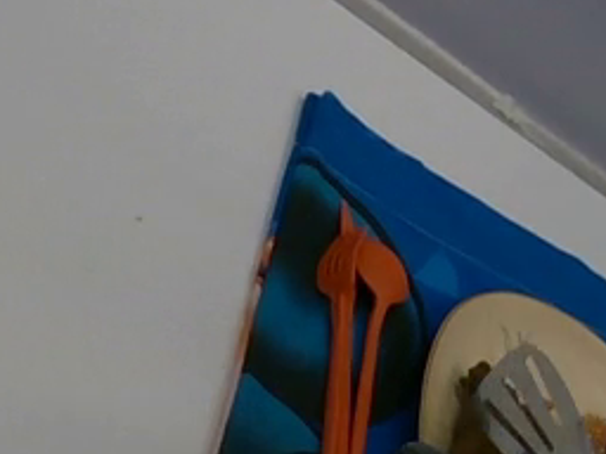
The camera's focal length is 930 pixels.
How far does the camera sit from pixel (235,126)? 20.5 inches
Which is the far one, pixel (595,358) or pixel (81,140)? pixel (595,358)
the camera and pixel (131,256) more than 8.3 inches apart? yes
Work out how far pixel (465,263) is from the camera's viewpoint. 22.8 inches
